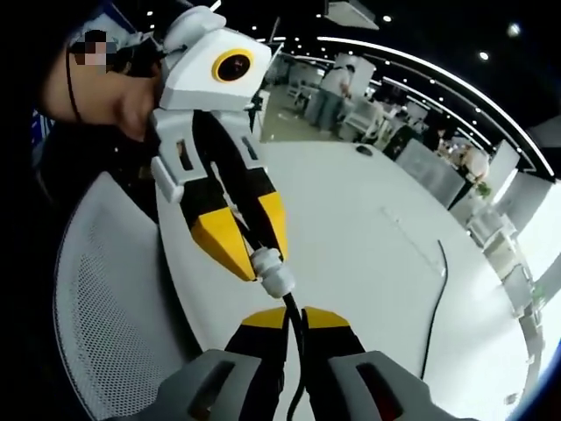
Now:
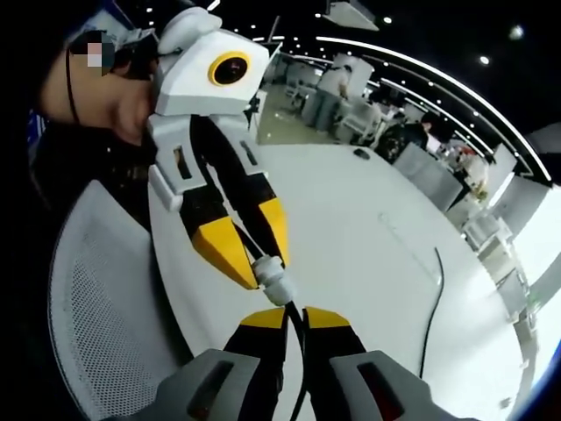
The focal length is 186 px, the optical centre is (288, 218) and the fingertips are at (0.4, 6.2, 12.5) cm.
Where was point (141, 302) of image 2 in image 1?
[148, 292]
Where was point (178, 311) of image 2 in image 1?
[184, 302]
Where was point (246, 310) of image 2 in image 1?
[248, 308]
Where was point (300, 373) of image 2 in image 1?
[297, 372]
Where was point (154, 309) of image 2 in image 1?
[162, 301]
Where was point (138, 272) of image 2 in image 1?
[146, 263]
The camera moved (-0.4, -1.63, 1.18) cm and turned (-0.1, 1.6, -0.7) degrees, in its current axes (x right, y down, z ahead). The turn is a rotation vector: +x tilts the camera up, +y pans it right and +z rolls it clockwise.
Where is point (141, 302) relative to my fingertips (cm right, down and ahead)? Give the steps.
Same point in image 1: (148, 292)
Lens distortion: too large to triangulate
Depth by eye ~ 19.4 cm
Right of the camera ~ -22.5 cm
Down from the camera ~ 12.9 cm
From the fingertips = (right, down, depth) - fingertips = (-22.5, 12.9, 19.4) - (0.4, 6.2, 12.5) = (-22.9, 6.7, 6.9) cm
If I closed now, would that point be between the fingertips? no
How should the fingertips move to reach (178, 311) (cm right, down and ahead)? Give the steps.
Same point in image 1: (184, 302)
Lens distortion: too large to triangulate
Depth by eye ~ 21.6 cm
Right of the camera ~ -16.6 cm
Down from the camera ~ 14.1 cm
From the fingertips = (right, down, depth) - fingertips = (-16.6, 14.1, 21.6) - (0.4, 6.2, 12.5) = (-17.0, 7.9, 9.1) cm
If I closed now, would that point be between the fingertips? no
